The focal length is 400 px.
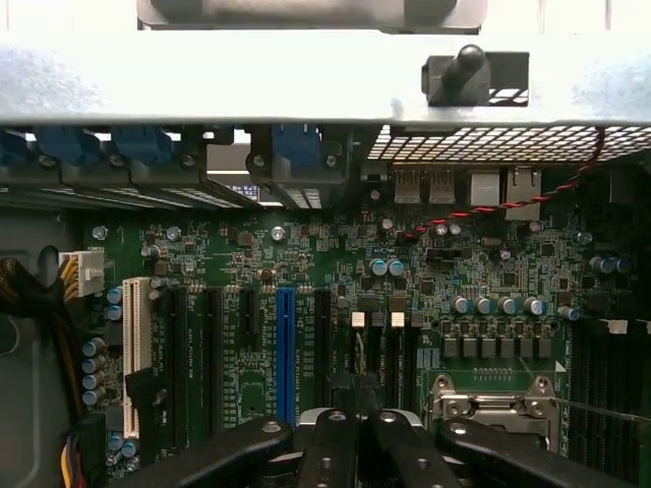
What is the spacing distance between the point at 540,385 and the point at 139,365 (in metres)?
0.22

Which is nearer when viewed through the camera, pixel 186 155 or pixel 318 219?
pixel 186 155

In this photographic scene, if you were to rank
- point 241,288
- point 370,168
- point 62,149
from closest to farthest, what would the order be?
1. point 62,149
2. point 370,168
3. point 241,288

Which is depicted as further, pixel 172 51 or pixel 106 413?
pixel 106 413

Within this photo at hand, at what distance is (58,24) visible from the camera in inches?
9.55

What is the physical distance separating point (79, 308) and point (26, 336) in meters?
0.04

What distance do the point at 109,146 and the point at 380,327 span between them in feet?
0.49

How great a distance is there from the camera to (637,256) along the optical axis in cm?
22.4

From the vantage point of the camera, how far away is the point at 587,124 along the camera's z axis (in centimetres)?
7.5

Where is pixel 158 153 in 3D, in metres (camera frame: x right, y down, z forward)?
(-0.044, -0.026, 0.107)

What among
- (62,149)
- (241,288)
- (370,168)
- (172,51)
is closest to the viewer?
(172,51)

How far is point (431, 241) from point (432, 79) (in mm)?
158

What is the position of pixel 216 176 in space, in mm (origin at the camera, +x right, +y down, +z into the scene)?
(-33, -22, 124)

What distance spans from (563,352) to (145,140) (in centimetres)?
23.5

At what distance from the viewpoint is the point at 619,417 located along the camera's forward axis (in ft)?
0.73

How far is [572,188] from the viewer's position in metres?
0.22

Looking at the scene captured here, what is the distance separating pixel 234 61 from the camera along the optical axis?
0.239ft

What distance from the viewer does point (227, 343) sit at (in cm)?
22.7

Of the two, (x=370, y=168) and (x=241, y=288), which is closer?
(x=370, y=168)

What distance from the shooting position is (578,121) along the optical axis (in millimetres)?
74

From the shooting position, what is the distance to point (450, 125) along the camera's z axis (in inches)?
2.96

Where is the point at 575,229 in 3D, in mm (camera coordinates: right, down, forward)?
(141, -11, 224)

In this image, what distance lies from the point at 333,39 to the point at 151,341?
0.20 m
